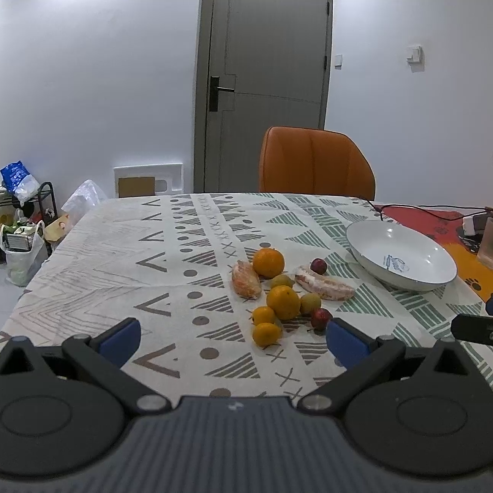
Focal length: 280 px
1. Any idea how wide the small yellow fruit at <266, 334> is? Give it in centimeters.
2.9 centimeters.
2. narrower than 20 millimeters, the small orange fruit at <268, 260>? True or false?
False.
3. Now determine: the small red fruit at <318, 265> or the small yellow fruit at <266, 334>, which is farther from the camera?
The small red fruit.
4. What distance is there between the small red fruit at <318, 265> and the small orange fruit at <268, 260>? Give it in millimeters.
76 millimeters.
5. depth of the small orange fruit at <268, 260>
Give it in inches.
14.3 inches.
